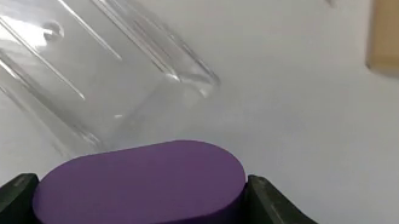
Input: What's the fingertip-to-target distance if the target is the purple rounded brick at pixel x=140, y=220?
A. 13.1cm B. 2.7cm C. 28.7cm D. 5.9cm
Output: B
